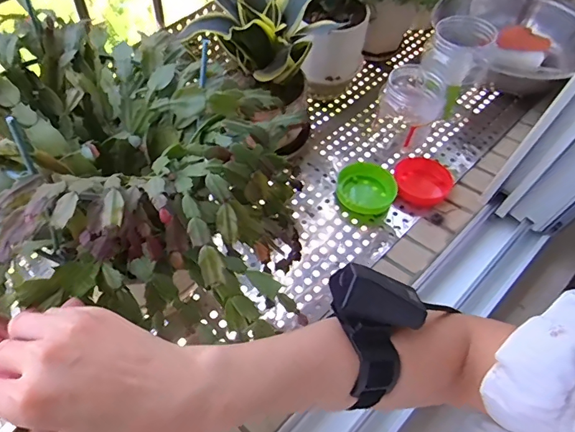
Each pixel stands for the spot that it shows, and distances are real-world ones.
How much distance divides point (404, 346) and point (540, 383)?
8.6 cm

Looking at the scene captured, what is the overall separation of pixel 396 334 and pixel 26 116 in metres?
0.354

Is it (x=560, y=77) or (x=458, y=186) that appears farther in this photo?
(x=560, y=77)

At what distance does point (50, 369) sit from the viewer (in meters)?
0.221

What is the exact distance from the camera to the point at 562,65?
35.09 inches

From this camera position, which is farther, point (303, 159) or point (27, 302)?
point (303, 159)

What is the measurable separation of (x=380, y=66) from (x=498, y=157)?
28.9 centimetres

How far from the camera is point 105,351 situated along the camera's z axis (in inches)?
9.31

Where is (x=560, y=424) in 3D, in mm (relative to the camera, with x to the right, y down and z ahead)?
(169, 130, 278)

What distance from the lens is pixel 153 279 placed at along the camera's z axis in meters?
0.349

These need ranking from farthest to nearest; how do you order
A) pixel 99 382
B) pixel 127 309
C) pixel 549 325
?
pixel 127 309
pixel 549 325
pixel 99 382

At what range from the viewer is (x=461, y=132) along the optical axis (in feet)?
2.659

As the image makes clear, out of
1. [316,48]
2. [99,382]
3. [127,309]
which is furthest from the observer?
[316,48]

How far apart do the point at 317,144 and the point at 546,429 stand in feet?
1.834

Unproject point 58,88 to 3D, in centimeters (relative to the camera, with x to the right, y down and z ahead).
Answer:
(-21.8, -12.0, 39.9)

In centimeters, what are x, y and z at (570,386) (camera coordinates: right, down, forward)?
(17.0, 10.3, 27.3)

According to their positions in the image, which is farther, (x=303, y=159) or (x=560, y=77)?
(x=560, y=77)

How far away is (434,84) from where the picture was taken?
2.340 feet

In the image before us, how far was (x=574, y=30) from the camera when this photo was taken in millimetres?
907

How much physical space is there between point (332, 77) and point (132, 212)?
0.563 meters

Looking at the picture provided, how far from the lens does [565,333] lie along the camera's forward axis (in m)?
0.283

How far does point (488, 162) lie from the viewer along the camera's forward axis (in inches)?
30.25

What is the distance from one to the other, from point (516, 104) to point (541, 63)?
0.377ft
